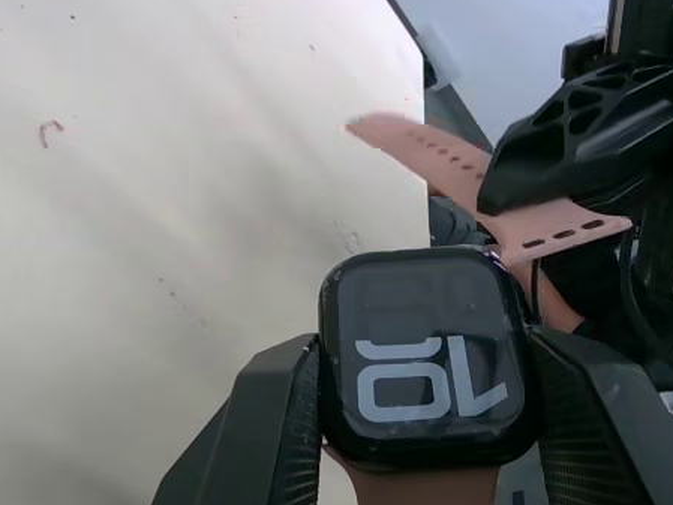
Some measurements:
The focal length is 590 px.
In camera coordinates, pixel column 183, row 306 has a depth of 0.182m.
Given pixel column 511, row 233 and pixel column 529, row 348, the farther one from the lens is pixel column 511, row 233.
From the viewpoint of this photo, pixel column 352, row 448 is 0.084m away.
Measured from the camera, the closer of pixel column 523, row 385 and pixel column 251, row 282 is pixel column 523, row 385.
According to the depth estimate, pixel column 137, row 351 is 0.160m from the camera.
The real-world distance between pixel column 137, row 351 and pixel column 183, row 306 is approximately 0.025m.
